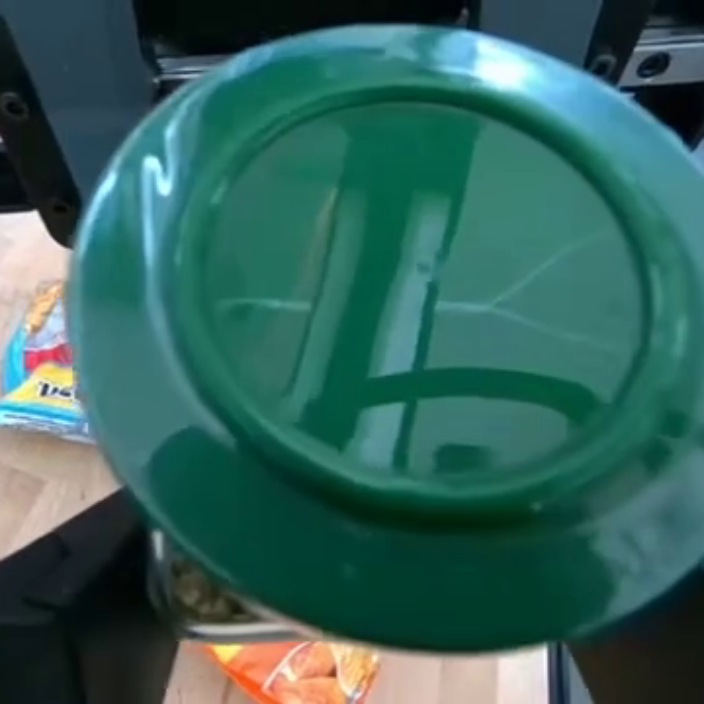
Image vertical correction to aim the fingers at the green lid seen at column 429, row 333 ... up
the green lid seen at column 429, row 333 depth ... 2 inches
